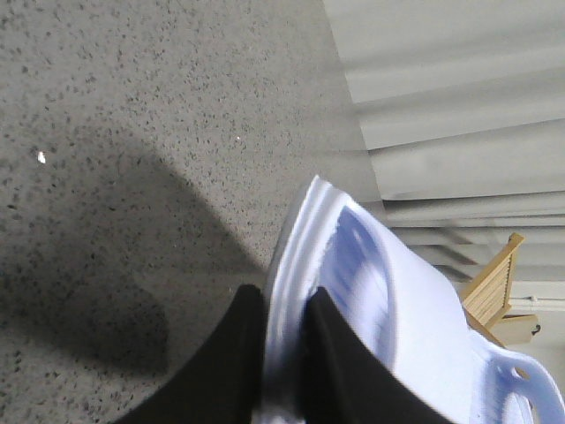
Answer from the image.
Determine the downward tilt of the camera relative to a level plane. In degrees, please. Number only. 22
